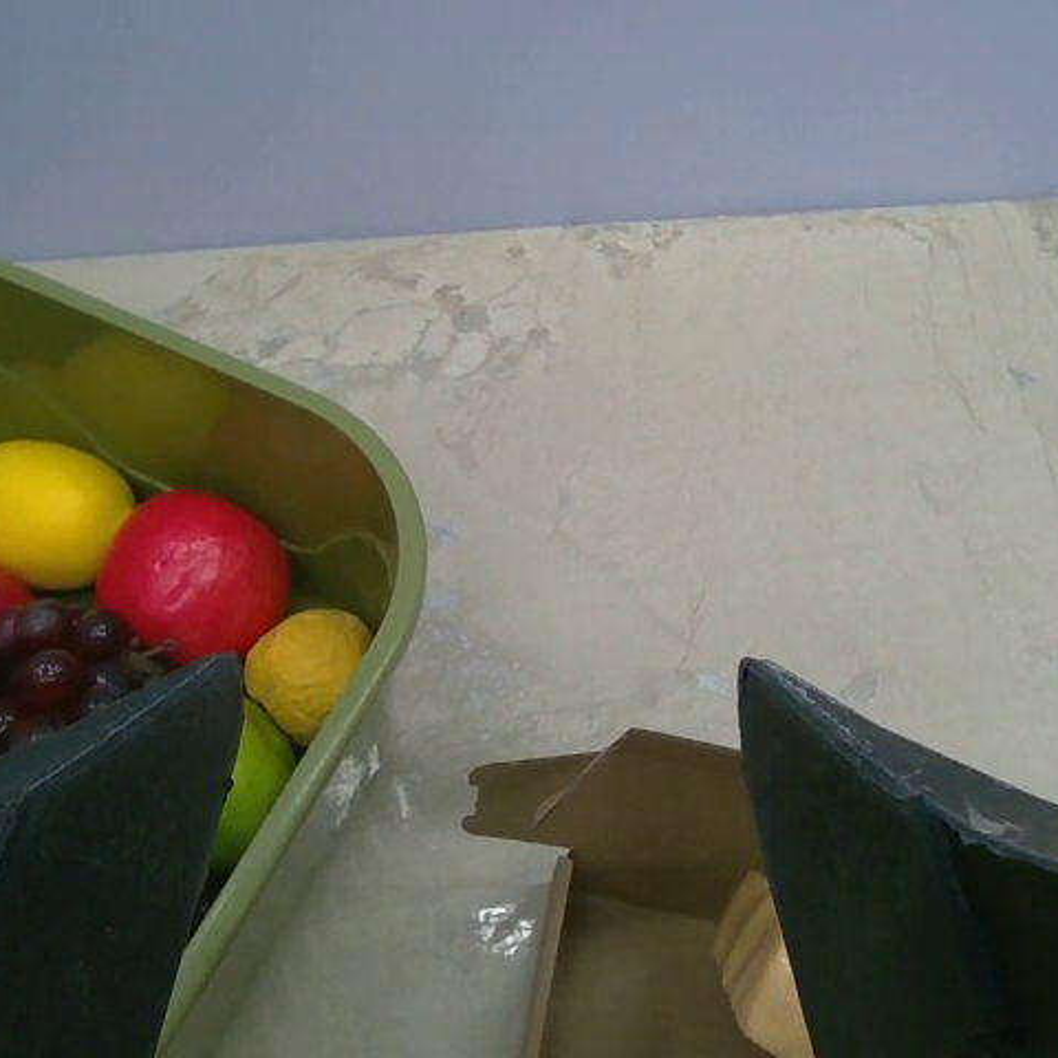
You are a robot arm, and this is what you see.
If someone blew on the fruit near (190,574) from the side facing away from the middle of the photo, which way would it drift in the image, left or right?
Right.
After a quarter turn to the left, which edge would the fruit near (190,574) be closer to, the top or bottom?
Bottom.
